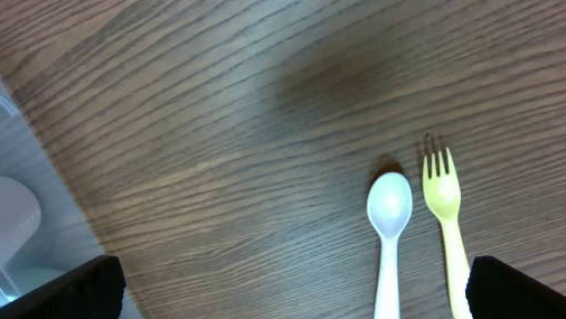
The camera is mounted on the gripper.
Could you check which is nearer to the camera, the spot at pixel (441, 2) or the spot at pixel (534, 234)?

That's the spot at pixel (441, 2).

Could you check which is nearer to the camera, the spot at pixel (215, 127) or the spot at pixel (285, 8)?

That's the spot at pixel (285, 8).

Could you check which is nearer to the camera, the spot at pixel (378, 249) or the spot at pixel (453, 93)?

That's the spot at pixel (453, 93).

So how far away from us is the spot at pixel (252, 125) in this picture?

Approximately 26.0 cm.

Taking depth into account, what's the distance between the spot at pixel (285, 8) and the spot at pixel (534, 234)?

approx 24.7 cm

